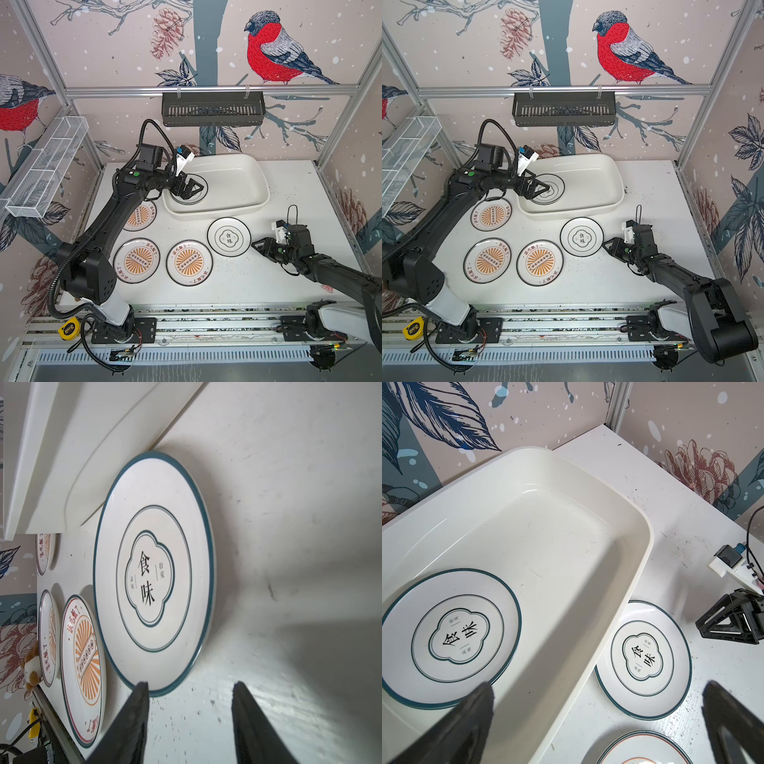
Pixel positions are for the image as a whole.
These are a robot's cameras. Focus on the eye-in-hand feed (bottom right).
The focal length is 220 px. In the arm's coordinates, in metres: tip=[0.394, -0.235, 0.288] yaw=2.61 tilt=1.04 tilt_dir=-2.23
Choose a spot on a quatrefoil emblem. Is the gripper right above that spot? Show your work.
Quatrefoil emblem: at (447, 640)
Going straight down, the gripper lands at: (561, 705)
Gap right in the image ≈ -0.163 m
Gap up in the image ≈ 0.077 m
Image right, in the arm's axes = (cos(yaw), sin(yaw)) = (cos(2.61), sin(2.61)) = (-0.862, 0.507)
Image up, in the arm's axes = (-sin(yaw), cos(yaw)) = (-0.507, -0.862)
Move = gap right × image right + gap up × image up = -0.163 × (-0.862, 0.507) + 0.077 × (-0.507, -0.862) = (0.101, -0.149) m
New position = tip + move = (0.394, -0.235) + (0.101, -0.149) = (0.495, -0.384) m
Length of the move = √(0.101² + (-0.149)²) = 0.180 m
Lined up (within 0.02 m)? 0.180 ≥ 0.02, so no
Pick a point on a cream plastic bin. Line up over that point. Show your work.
Cream plastic bin: at (558, 540)
Going straight down, the gripper lands at: (561, 705)
Gap right in the image ≈ -0.023 m
Gap up in the image ≈ 0.278 m
Image right, in the arm's axes = (cos(yaw), sin(yaw)) = (cos(2.61), sin(2.61)) = (-0.862, 0.507)
Image up, in the arm's axes = (-sin(yaw), cos(yaw)) = (-0.507, -0.862)
Move = gap right × image right + gap up × image up = -0.023 × (-0.862, 0.507) + 0.278 × (-0.507, -0.862) = (-0.121, -0.251) m
New position = tip + move = (0.394, -0.235) + (-0.121, -0.251) = (0.273, -0.486) m
Length of the move = √((-0.121)² + (-0.251)²) = 0.279 m
Already lined up (within 0.02 m)? 0.279 ≥ 0.02, so no
